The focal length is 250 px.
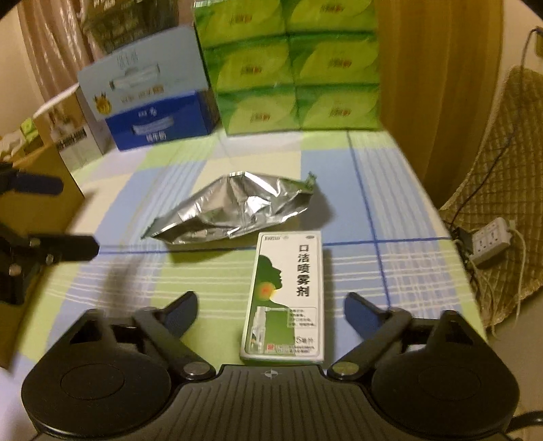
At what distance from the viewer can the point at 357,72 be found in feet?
0.99

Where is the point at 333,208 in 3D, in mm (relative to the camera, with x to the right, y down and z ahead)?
(70, -29, 275)

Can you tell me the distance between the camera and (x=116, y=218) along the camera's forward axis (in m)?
0.32

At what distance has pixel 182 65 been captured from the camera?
0.33 m

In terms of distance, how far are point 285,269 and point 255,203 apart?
0.08 meters

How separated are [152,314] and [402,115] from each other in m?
0.71

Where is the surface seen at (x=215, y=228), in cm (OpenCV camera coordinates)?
(-5.5, -0.6, 24.7)

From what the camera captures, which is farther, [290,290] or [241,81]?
[241,81]

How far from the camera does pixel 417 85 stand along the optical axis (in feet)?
1.60

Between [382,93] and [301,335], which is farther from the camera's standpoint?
[382,93]

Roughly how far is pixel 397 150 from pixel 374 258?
0.20 metres

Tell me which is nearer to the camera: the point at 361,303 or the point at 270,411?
the point at 270,411

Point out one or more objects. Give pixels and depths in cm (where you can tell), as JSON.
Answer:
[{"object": "open cardboard box", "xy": [41, 204]}, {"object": "power strip", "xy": [489, 241], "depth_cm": 44.2}, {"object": "flat green-and-white spray box", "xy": [285, 299], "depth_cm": 18.1}, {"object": "crumpled silver foil pouch", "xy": [234, 207], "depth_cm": 25.4}]

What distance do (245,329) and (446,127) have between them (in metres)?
0.76

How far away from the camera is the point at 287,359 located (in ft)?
0.49

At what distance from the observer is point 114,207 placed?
338mm

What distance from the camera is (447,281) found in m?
0.20

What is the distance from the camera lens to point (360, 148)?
0.35 meters
